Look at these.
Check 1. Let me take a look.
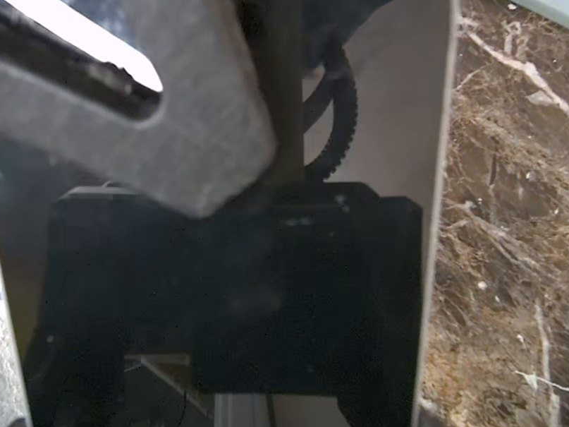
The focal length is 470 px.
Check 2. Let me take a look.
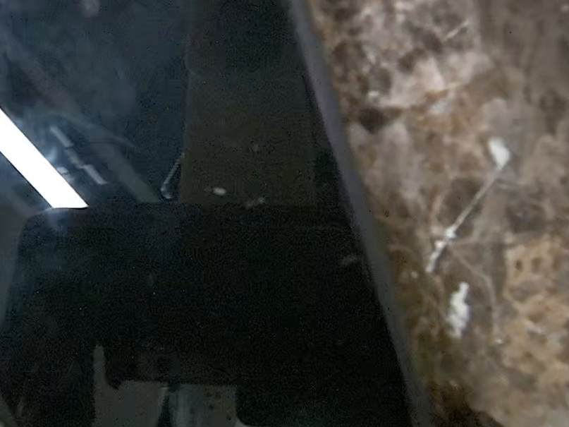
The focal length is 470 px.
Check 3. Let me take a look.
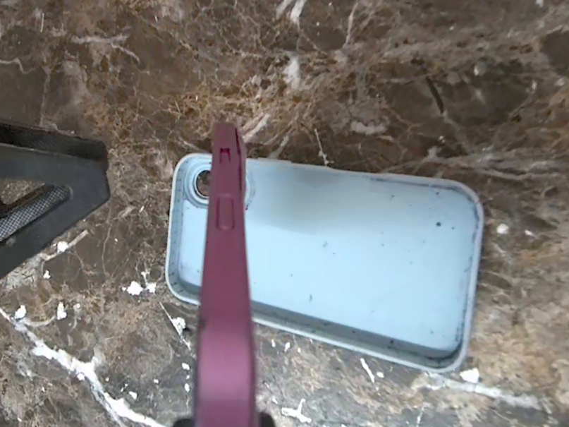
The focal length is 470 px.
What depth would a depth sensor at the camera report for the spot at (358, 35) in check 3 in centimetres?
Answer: 22.5 cm.
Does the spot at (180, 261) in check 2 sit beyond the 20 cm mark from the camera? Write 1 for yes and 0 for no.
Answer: 0
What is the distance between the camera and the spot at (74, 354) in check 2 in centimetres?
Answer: 9.3 cm.
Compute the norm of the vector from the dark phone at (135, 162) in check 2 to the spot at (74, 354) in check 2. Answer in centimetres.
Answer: 4.0 cm.
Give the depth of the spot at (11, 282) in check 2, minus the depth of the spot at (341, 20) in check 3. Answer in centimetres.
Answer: -14.0 cm.
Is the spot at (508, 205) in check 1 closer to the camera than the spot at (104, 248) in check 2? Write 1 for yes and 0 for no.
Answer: 0
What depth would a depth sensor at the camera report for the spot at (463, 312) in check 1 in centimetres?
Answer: 26.2 cm.
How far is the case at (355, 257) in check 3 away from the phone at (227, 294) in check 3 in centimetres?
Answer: 15.9 cm.
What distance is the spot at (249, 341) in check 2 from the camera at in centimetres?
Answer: 9.4 cm.
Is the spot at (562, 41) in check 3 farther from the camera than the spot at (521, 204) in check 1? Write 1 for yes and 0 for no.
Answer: 0
